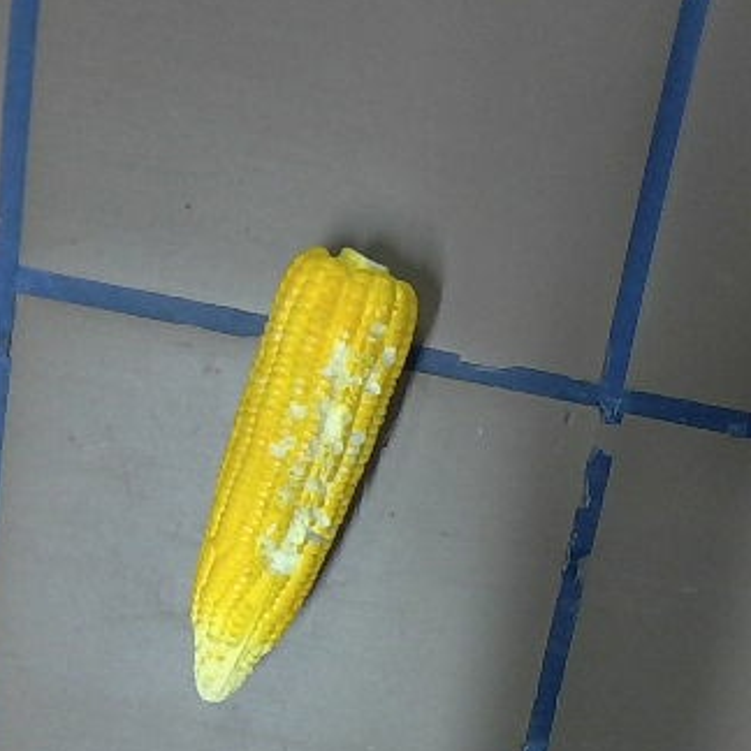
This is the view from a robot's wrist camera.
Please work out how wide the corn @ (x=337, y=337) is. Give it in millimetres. 47 mm.
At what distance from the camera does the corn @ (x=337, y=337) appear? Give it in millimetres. 374 mm.
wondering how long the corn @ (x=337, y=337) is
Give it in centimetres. 18.0 cm.
